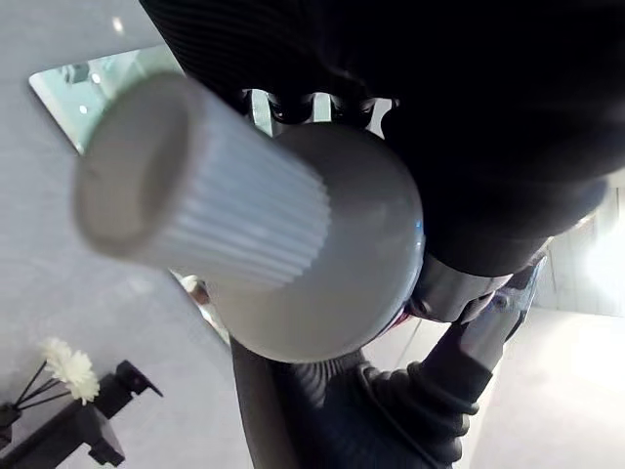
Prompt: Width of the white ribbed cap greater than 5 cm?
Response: No.

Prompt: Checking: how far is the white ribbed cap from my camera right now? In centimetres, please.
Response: 4.8 cm.

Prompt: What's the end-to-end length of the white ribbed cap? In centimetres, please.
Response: 5.1 cm.

